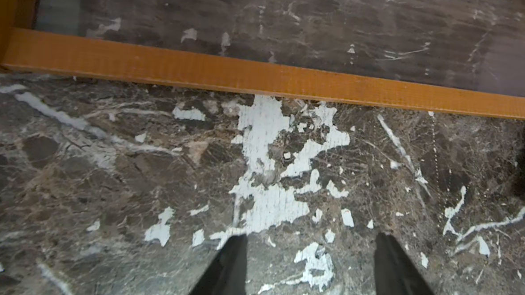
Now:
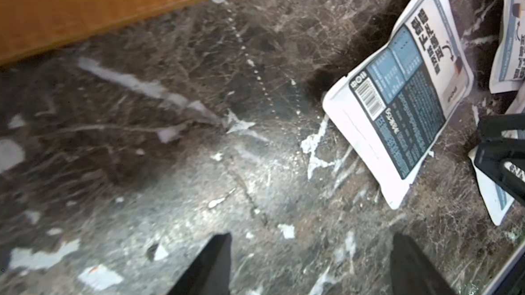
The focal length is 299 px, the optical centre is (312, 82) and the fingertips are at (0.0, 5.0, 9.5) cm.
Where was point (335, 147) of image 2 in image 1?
[461, 224]
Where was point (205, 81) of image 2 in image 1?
[414, 148]
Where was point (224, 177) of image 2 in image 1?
[407, 202]
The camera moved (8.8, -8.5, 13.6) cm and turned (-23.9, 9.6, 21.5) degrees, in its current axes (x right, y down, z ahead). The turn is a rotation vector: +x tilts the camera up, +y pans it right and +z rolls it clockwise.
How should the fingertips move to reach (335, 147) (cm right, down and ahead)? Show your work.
In image 1: (461, 224)
Lens distortion: small, but non-square pixels can throw off triangulation
Estimated depth ~ 17.5 cm
Right of the camera ~ 1.3 cm
Down from the camera ~ 3.6 cm
Offset = (right, down, depth) - fingertips = (1.3, 3.6, 17.5) - (0.0, 5.0, 9.5) = (1.3, -1.4, 8.0) cm
Between the fingers? no
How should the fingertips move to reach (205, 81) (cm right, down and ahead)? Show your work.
In image 1: (414, 148)
Lens distortion: small
With the camera's turn undone = (414, 148) rotated by (23.9, -9.6, -21.5) degrees = (356, -8)
Parallax in x = 356 - 205 = 151 px
Pixels from centre = 356 - 312 = 44 px
Depth = (focal length * move right - pixels from centre * move ahead) / parallax = (299 * 8.8 - 44 * 13.6) / 151 = (2631.2 - 598.4) / 151 = 2032.8 / 151 = 13.5 cm
Right of the camera = (x - centre x) * depth / focal length = (205 - 312) * 13.5 / 299 = -4.8 cm
Down from the camera = (y - centre y) * depth / focal length = (81 - 82) * 13.5 / 299 = 0.0 cm
Offset = (right, down, depth) - fingertips = (-4.8, 0.0, 13.5) - (0.0, 5.0, 9.5) = (-4.8, -5.0, 4.0) cm
Between the fingers? no
